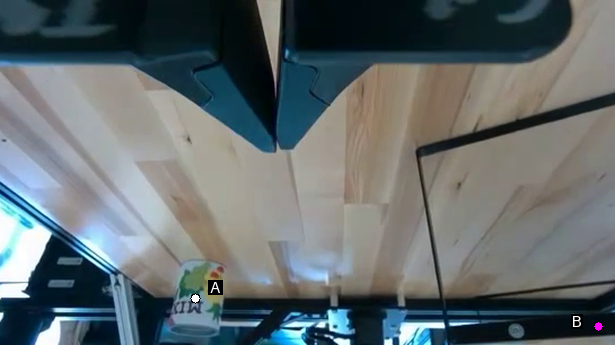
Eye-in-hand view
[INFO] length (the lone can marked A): 10 centimetres
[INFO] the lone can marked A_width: 6 centimetres
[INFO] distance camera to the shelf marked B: 18 centimetres
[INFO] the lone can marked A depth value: 45 centimetres
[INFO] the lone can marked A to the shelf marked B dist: 40 centimetres
